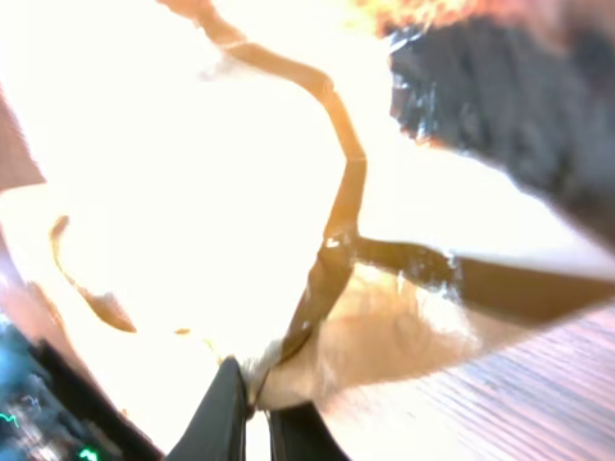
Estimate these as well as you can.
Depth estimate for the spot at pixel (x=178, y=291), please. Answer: 0.177 meters.
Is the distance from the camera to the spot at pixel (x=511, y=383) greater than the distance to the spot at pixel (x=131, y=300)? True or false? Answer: False.
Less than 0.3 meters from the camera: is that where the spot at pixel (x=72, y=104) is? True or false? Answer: True.
